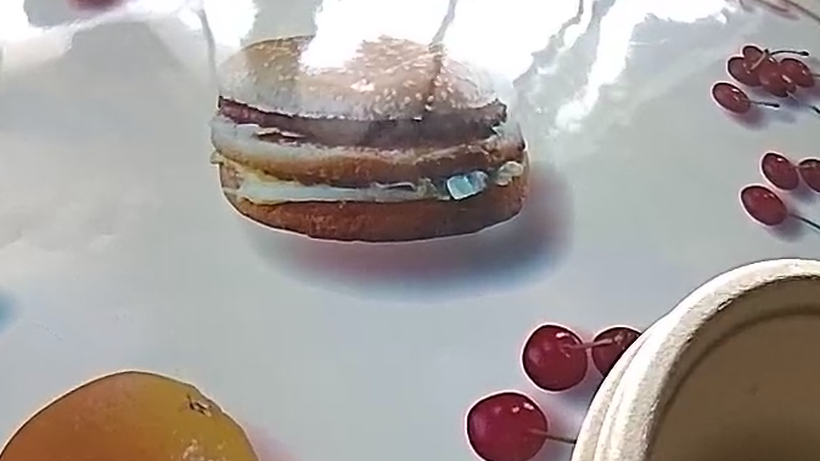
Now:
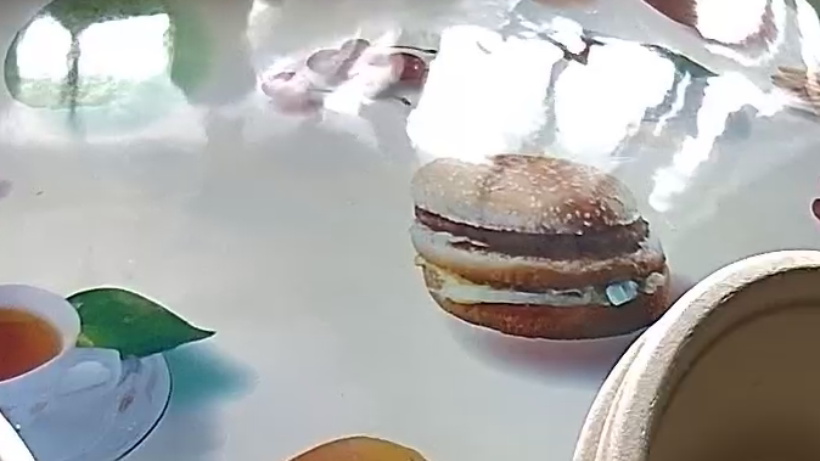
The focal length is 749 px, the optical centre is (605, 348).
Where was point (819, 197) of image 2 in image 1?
[721, 81]
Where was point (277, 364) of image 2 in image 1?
[47, 290]
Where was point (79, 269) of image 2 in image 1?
out of view
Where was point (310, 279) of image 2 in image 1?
[90, 188]
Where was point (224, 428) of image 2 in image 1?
out of view
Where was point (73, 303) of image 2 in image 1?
out of view
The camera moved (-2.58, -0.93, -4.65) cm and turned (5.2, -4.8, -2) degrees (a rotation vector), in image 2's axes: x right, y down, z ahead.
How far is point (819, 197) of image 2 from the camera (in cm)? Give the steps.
Match in image 1: (721, 81)
Lens distortion: too large to triangulate
Depth ≈ 34.5 cm
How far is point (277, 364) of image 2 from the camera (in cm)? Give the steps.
Match in image 1: (47, 290)
Lens distortion: too large to triangulate
Depth ≈ 19.3 cm
